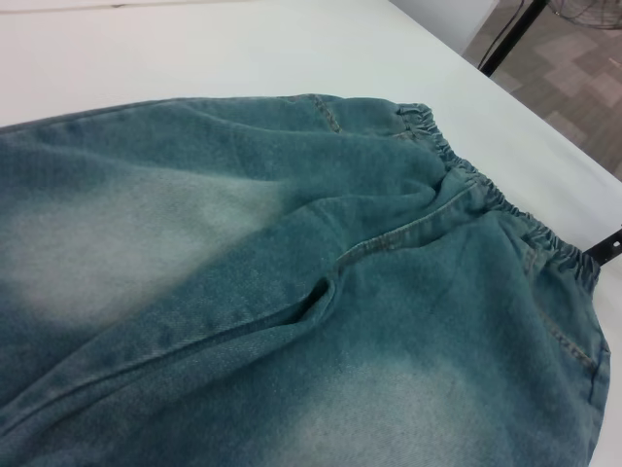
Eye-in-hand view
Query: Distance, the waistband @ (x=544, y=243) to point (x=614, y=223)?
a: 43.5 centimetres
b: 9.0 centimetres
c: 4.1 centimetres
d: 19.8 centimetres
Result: d: 19.8 centimetres
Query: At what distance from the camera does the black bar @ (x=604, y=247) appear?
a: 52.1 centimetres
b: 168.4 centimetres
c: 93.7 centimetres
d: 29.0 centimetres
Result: a: 52.1 centimetres
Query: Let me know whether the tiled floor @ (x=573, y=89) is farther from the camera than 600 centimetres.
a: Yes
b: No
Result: b: No
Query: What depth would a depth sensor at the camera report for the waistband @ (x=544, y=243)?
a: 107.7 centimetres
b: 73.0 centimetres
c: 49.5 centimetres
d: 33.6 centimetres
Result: c: 49.5 centimetres
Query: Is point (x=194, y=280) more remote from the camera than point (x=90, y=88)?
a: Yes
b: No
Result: b: No
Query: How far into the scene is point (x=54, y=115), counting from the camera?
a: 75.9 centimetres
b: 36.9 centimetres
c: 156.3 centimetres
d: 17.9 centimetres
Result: b: 36.9 centimetres
